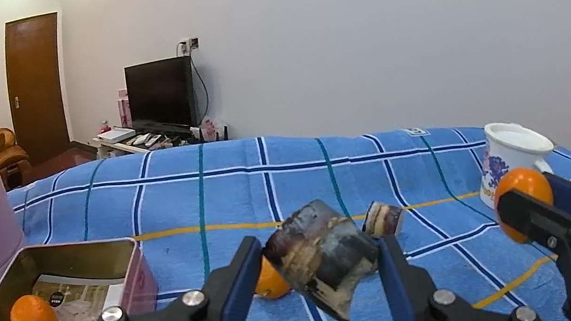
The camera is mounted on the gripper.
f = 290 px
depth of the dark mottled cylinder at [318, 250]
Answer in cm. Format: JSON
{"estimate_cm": 10.4}
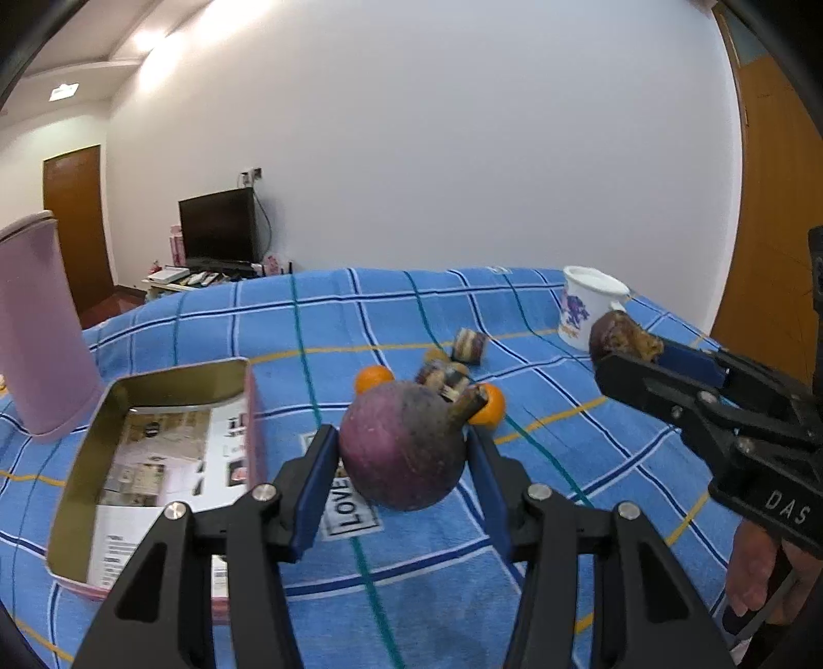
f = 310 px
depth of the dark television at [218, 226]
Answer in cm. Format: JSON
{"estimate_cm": 153.6}
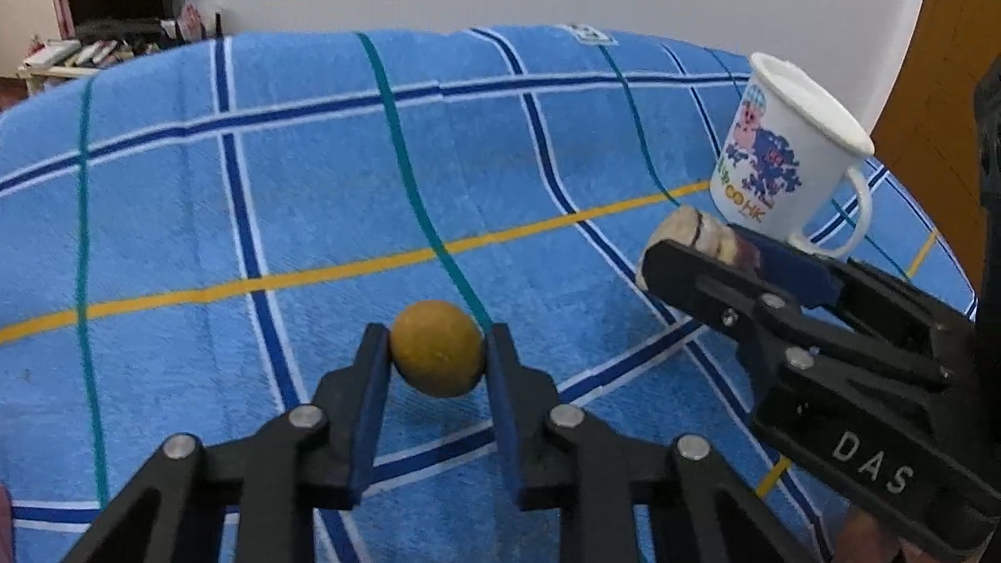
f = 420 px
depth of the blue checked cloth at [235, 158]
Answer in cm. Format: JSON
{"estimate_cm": 16.7}
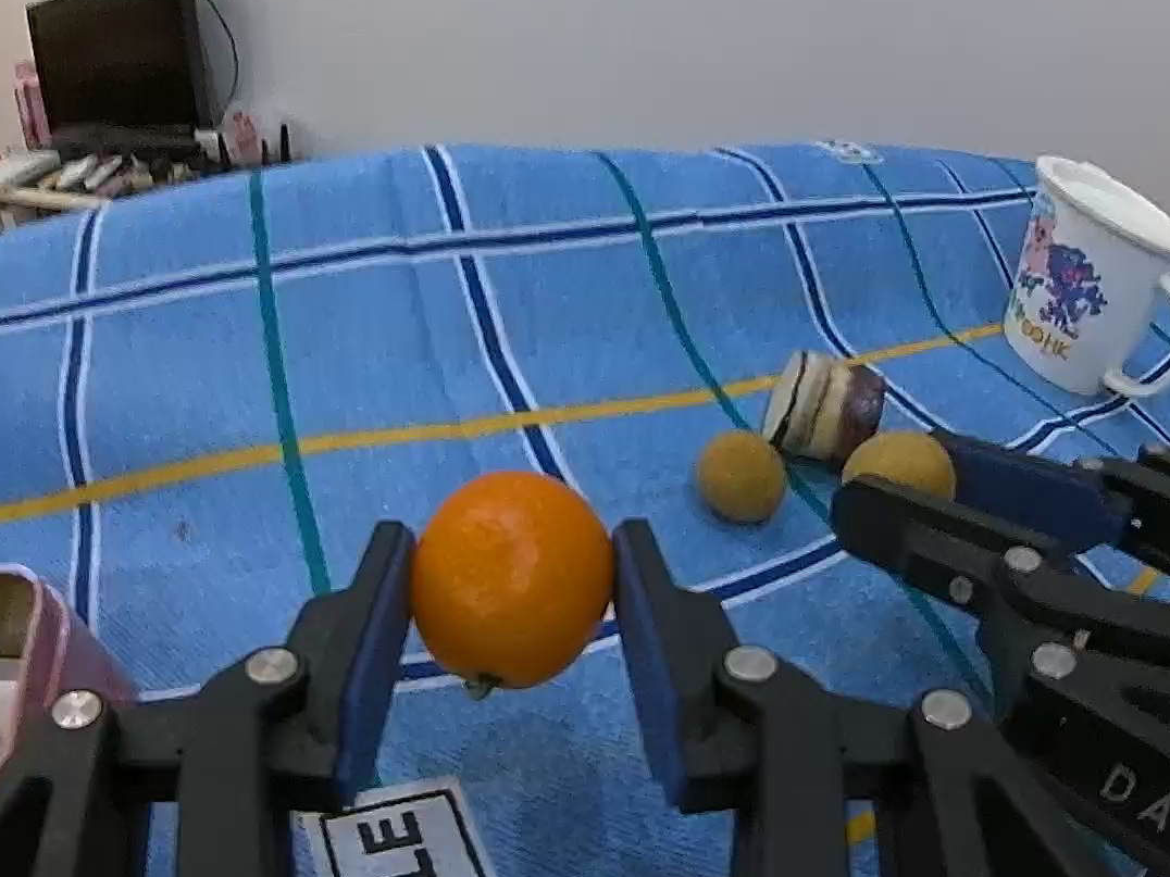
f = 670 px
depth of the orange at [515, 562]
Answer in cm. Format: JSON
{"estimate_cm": 10.3}
